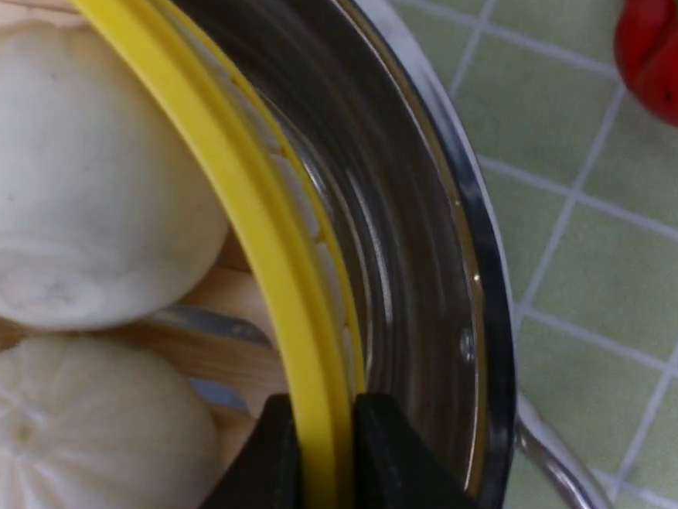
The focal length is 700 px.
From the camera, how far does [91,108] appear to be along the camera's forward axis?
0.353ft

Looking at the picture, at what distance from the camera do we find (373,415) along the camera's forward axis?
0.104 metres

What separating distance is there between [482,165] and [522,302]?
0.149 ft

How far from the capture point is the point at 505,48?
0.225 meters

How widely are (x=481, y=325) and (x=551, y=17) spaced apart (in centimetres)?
11.8

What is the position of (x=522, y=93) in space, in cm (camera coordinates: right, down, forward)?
(5.7, -5.1, 22.5)

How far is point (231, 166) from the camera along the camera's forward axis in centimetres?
8.9

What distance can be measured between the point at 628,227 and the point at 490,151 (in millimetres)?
48

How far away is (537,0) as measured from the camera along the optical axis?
224mm

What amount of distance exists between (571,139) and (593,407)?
0.084 m

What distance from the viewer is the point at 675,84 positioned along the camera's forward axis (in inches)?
7.46

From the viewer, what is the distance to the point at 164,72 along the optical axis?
0.294 ft

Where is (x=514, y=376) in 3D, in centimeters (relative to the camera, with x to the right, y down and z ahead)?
(3.8, 2.6, 15.4)

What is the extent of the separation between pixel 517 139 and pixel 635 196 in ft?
0.129

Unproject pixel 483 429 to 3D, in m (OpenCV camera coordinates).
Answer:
(0.032, 0.039, 0.158)

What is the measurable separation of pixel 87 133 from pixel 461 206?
78 millimetres

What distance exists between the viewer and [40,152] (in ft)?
0.353

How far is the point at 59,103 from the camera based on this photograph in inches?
4.24
